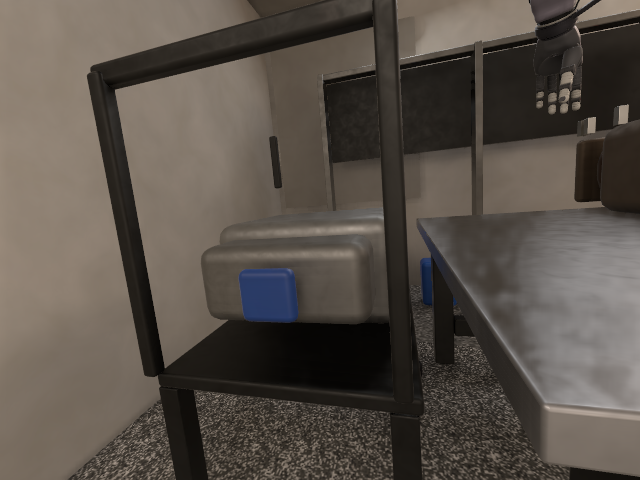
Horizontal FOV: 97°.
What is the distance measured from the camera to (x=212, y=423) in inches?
51.66

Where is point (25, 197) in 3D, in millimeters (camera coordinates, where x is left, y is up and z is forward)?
(1041, 150, 1009)

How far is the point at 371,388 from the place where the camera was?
623 mm

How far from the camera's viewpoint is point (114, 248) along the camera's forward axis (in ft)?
4.31

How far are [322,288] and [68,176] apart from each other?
118.8cm

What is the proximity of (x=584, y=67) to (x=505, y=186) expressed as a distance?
973mm

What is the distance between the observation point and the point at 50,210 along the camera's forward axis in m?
1.08

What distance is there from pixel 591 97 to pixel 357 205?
1985 mm

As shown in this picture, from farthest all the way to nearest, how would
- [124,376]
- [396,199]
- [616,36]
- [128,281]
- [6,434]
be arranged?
[616,36]
[124,376]
[6,434]
[128,281]
[396,199]

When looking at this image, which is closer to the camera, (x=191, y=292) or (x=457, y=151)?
(x=191, y=292)

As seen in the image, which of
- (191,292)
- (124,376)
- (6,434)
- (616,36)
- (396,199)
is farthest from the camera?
(616,36)

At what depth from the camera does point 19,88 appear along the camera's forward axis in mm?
1006

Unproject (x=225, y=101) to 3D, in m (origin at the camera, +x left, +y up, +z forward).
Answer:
(0.741, 1.086, 2.237)

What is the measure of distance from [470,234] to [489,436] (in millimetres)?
830

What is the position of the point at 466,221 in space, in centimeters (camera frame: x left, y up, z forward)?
(-65.2, 8.2, 126.9)

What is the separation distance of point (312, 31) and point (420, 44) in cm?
268.1

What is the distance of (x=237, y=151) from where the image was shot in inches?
93.44

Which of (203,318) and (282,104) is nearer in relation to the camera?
(203,318)

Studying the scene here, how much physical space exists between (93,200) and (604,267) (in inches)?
65.35

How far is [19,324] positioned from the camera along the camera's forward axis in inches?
38.48

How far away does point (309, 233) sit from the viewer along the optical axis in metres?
0.81

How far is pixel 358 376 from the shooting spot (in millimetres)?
668

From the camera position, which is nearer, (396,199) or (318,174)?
(396,199)
